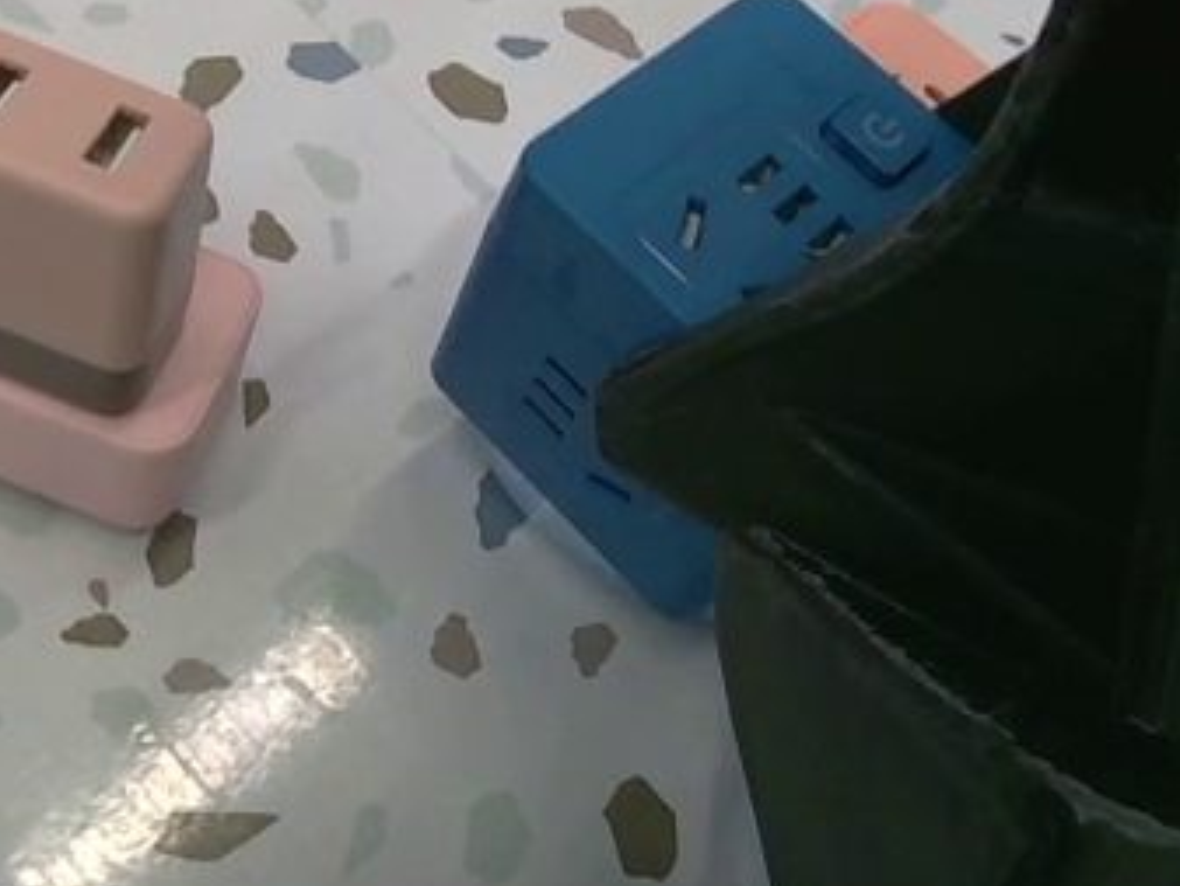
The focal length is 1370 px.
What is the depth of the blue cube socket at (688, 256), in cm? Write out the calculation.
Real size ≈ 8.4 cm
Edges: (546, 505), (822, 22)
Apparent size = √((822 − 546)² + (505 − 22)²) = 556 px
Depth = focal length × real size ÷ apparent size = 1370 × 8.4 ÷ 556 = 20.7 cm
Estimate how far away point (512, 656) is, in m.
0.23
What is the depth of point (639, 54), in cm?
31.6
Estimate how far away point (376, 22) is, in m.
0.31
